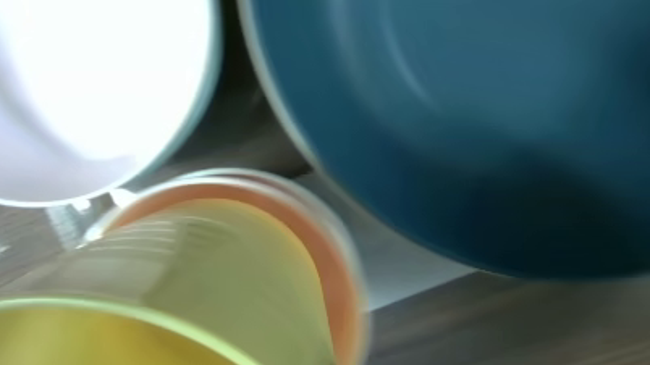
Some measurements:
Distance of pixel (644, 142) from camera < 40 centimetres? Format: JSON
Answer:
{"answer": true}
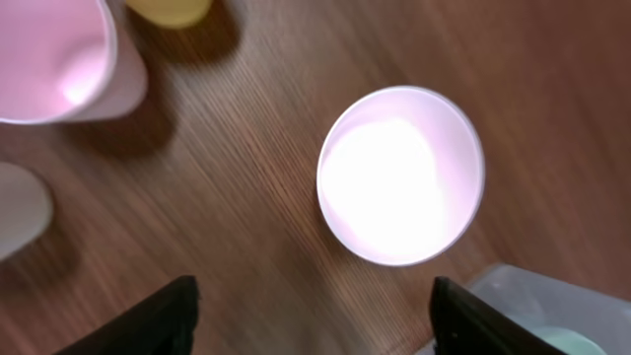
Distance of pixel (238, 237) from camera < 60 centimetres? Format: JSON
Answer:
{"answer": true}
